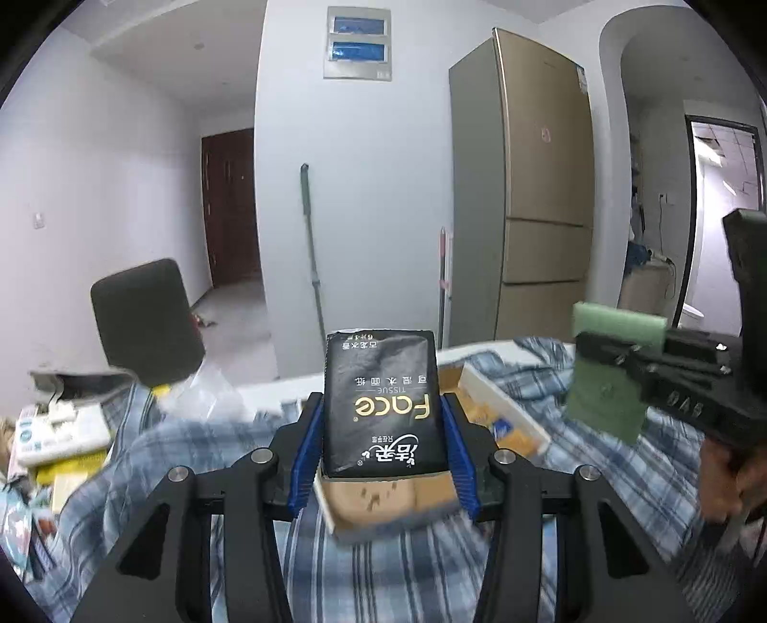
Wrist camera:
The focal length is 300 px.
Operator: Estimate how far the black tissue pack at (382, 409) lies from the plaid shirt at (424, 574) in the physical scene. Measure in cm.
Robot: 18.9
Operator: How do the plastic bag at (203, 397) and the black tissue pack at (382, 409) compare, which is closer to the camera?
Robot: black tissue pack
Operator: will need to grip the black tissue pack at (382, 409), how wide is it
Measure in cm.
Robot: 4.5
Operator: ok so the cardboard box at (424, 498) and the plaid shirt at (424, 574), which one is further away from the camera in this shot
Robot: cardboard box
